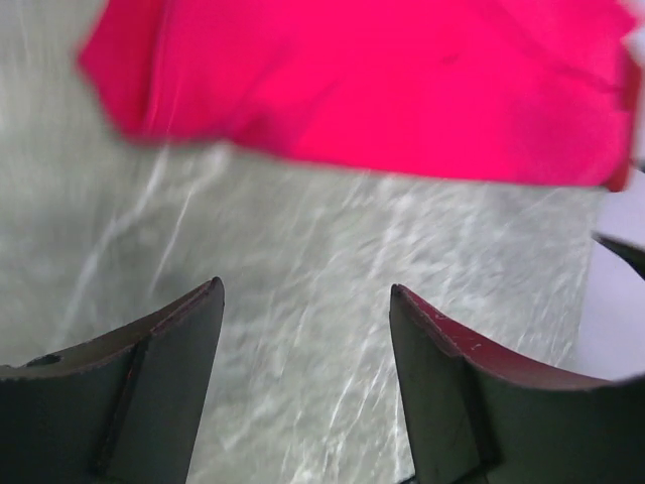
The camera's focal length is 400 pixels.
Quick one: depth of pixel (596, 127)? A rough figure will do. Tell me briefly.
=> The depth of pixel (596, 127) is 52 centimetres.
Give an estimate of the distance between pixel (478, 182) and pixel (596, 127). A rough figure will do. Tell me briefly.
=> Measured point to point, pixel (478, 182) and pixel (596, 127) are 27 centimetres apart.
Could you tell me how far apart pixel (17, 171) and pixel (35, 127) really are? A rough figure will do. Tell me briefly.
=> Going straight from pixel (17, 171) to pixel (35, 127) covers 2 centimetres.
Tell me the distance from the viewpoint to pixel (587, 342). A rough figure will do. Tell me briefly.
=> From where the picture was taken, pixel (587, 342) is about 70 centimetres away.
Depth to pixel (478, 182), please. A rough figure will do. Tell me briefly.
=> Along the camera's viewing axis, pixel (478, 182) is 39 centimetres out.
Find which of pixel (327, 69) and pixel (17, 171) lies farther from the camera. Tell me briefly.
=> Of the two, pixel (327, 69) and pixel (17, 171), the farther is pixel (327, 69).
